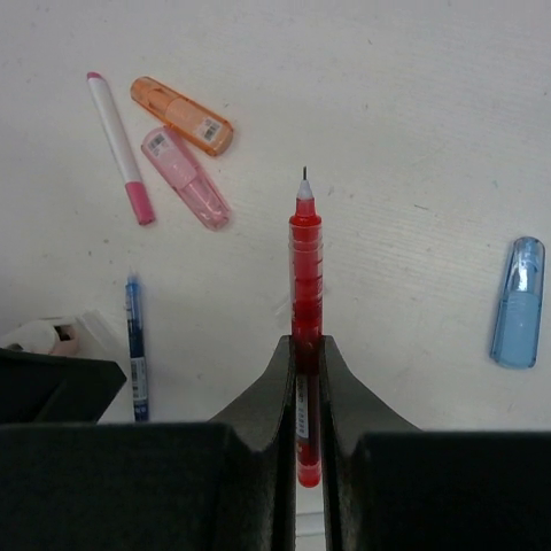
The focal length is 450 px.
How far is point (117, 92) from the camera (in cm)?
34.0
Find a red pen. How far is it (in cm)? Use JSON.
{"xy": [307, 249], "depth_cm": 12.3}
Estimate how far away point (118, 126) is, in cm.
33.4
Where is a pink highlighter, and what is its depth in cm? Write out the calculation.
Pixel: (165, 149)
Edges: (151, 132), (225, 223)
Apparent size = sqrt((225 - 151)^2 + (223 - 132)^2) = 117 px
Real size ≈ 8.5 cm
Distance = focal length * real size / apparent size = 450 * 8.5 / 117 = 32.7 cm
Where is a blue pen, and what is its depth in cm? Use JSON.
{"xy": [138, 362], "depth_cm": 31.9}
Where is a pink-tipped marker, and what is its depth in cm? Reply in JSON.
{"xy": [115, 132], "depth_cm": 33.1}
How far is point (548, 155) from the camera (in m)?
0.304
